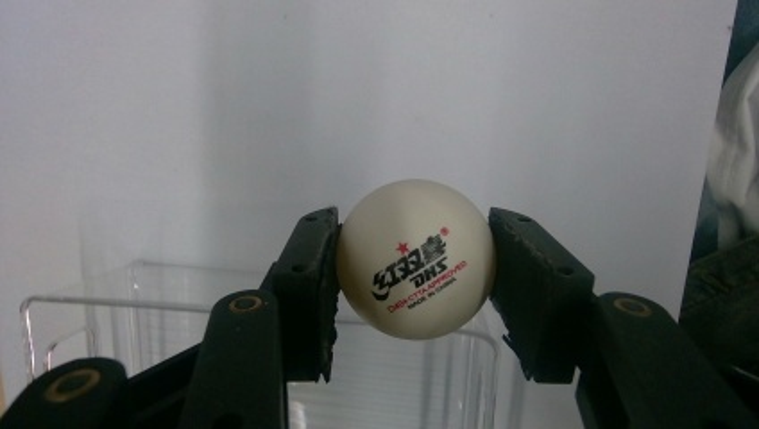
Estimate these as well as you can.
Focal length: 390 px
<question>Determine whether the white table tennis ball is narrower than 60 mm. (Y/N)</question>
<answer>Y</answer>
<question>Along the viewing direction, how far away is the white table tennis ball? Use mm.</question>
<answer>83</answer>
